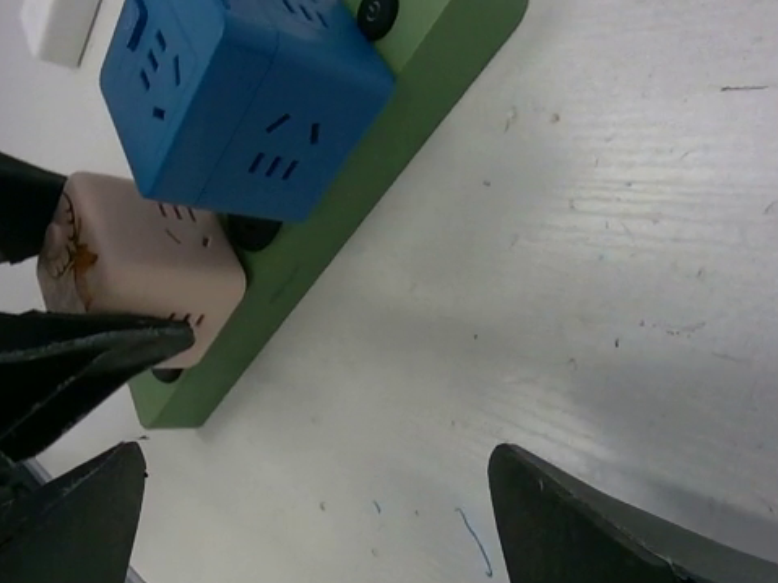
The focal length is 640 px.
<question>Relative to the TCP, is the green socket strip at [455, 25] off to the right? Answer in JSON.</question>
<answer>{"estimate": true}</answer>
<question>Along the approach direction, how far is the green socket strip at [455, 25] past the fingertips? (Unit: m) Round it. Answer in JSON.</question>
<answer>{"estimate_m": 0.12}</answer>
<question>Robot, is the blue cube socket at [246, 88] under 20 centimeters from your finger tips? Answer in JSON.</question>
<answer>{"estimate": true}</answer>
